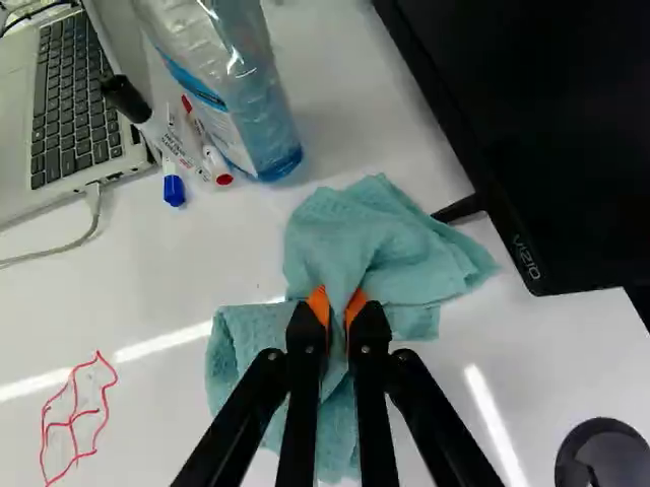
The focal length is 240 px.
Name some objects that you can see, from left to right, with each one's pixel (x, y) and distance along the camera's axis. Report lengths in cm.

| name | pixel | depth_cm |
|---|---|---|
| white cable | [92, 191] | 23.5 |
| clear plastic bottle | [219, 52] | 13.0 |
| black Vizio monitor | [544, 107] | 12.5 |

